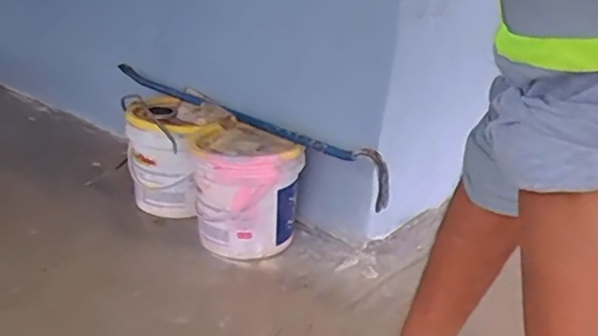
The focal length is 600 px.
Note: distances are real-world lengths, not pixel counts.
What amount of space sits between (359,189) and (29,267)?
0.565 m

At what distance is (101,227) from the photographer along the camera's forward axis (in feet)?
3.719

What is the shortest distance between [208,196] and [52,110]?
0.830 meters

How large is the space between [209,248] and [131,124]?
0.266m

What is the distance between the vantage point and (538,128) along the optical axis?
264mm

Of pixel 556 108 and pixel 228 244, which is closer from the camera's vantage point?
pixel 556 108

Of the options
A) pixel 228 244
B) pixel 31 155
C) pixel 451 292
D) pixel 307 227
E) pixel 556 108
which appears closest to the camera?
pixel 556 108

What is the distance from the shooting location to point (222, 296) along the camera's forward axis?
945mm

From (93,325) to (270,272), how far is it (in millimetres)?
299

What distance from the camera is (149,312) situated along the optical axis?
35.51 inches

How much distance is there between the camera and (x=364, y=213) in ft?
3.537

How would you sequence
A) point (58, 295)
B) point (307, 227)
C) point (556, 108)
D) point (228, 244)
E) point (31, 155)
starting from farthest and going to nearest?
point (31, 155) → point (307, 227) → point (228, 244) → point (58, 295) → point (556, 108)

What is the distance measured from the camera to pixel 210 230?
3.315 ft

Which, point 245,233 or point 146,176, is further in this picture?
point 146,176

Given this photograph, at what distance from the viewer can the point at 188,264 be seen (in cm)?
102.4

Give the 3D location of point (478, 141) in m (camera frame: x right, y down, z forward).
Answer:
(0.164, -0.024, 0.546)

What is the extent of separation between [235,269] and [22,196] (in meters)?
0.505

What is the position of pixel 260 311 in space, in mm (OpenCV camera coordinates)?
(-59, 217, 904)

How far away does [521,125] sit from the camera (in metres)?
0.269

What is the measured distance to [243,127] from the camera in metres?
1.106

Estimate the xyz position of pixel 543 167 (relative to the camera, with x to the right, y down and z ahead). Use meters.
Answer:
(0.107, 0.000, 0.261)

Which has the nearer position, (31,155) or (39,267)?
(39,267)

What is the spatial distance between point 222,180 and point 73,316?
0.981 ft
